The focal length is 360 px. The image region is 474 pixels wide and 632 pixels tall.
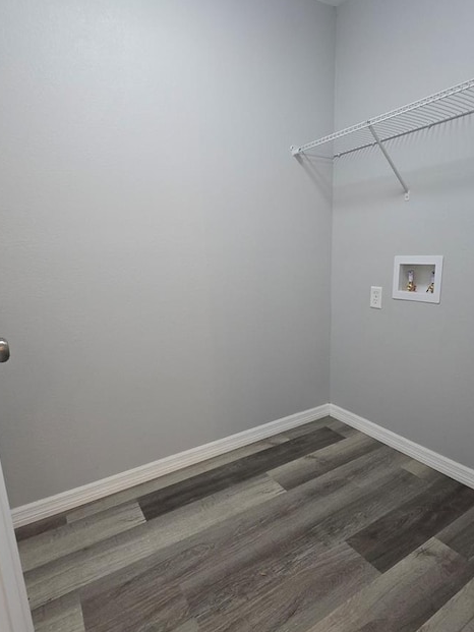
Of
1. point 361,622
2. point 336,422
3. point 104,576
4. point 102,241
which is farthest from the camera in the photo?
point 336,422

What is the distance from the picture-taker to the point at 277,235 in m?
2.06

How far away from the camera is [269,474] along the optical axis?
1841mm

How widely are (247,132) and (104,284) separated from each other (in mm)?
1079

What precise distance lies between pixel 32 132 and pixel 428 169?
1.75 metres

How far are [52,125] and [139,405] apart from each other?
1278mm

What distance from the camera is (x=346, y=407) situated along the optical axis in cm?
233

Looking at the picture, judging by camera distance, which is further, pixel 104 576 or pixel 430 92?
pixel 430 92

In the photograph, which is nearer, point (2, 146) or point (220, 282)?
point (2, 146)

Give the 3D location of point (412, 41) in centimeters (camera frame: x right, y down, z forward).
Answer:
(84, -131, 172)

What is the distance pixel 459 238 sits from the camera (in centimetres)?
163

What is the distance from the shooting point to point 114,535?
149cm

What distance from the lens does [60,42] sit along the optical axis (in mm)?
1437

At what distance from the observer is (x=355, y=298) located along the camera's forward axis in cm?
218

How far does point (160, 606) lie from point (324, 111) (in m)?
2.51

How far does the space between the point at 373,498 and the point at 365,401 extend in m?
0.67

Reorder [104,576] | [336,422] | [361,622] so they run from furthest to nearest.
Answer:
[336,422], [104,576], [361,622]

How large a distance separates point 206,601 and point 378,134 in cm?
225

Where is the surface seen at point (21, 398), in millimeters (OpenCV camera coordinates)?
(-912, 354, 1529)

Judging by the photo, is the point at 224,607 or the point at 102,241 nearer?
the point at 224,607

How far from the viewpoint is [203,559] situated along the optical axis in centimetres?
135

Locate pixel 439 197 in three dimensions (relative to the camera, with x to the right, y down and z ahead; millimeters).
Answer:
(971, -559, 1682)

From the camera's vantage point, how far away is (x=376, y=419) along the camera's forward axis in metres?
2.12
